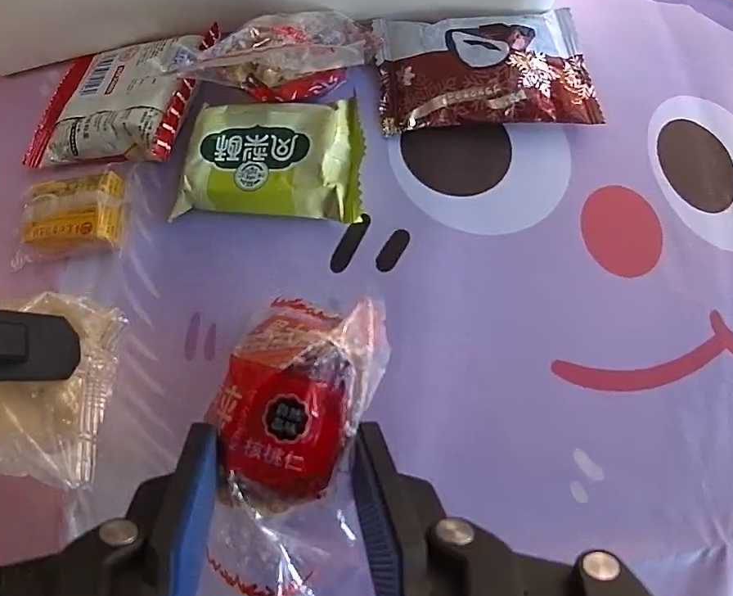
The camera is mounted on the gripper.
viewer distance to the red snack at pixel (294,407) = 0.111 meters
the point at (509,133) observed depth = 0.172 meters
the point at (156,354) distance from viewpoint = 0.165 meters
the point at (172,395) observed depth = 0.161 meters
